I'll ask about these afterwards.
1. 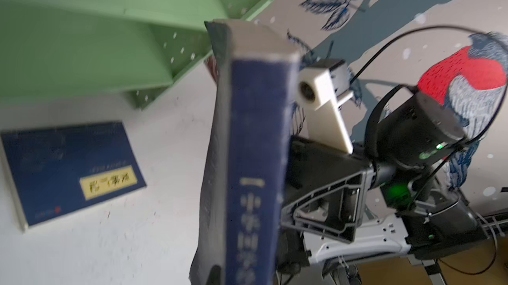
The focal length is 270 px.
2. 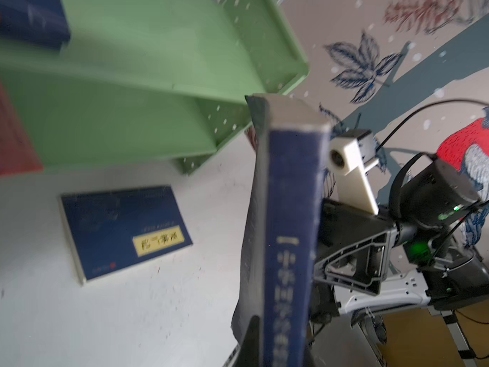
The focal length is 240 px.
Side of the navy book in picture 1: left.
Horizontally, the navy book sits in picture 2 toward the left.
